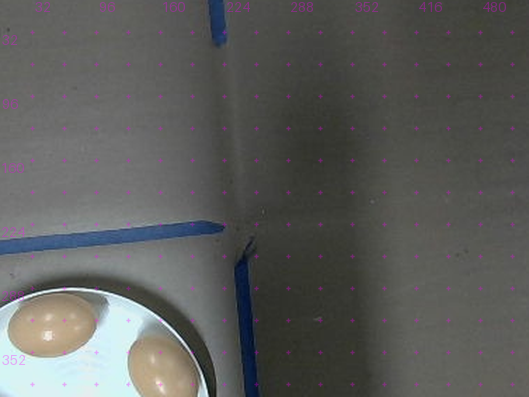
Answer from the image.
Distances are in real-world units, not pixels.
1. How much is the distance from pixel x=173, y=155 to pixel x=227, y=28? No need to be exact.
Roughly 0.09m
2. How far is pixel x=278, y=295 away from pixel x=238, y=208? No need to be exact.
Roughly 0.07m
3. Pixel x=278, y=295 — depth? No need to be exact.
Roughly 0.45m
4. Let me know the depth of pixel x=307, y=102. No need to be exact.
Roughly 0.44m
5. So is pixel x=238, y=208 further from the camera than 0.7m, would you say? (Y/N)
N
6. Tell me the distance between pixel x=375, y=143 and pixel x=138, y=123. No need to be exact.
Roughly 0.16m
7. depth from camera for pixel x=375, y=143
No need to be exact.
Roughly 0.44m
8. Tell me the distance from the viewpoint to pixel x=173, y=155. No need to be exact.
Roughly 0.44m
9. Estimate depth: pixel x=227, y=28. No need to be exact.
Roughly 0.43m
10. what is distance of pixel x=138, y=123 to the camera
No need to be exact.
Roughly 0.43m
